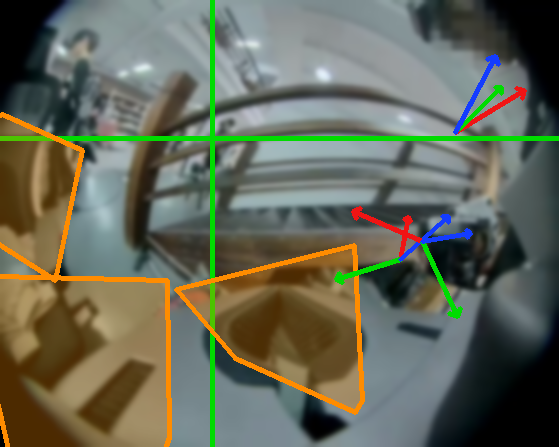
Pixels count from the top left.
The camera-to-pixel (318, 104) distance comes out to 68 inches.
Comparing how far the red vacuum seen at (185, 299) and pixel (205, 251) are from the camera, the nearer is the red vacuum seen at (185, 299).
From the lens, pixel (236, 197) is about 85 inches away.
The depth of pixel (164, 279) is 30 inches.
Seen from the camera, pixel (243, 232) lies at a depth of 28 inches.
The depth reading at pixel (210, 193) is 100 inches.
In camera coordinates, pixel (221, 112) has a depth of 20 inches.
